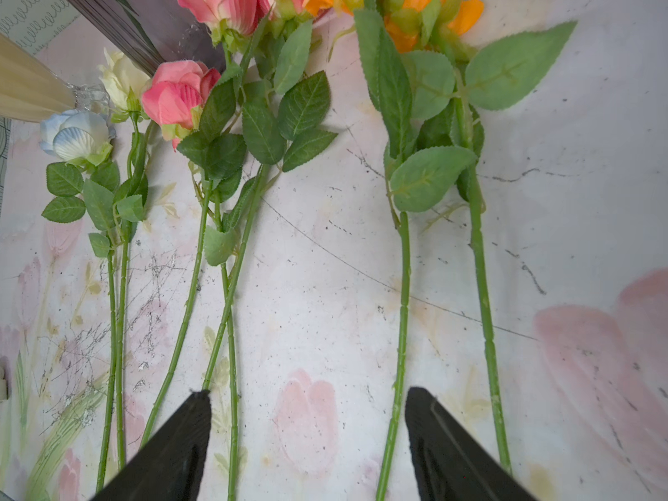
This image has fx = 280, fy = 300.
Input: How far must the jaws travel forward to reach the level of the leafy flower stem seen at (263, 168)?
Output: Depth-wise, along the approach, the leafy flower stem seen at (263, 168) lies in front of the fingers by 0.182 metres.
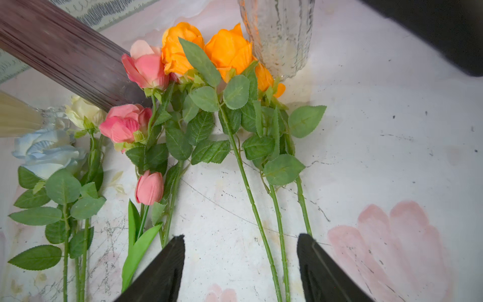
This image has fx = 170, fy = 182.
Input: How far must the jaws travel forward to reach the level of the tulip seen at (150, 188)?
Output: Depth-wise, along the approach, the tulip seen at (150, 188) lies in front of the fingers by 0.117 metres.
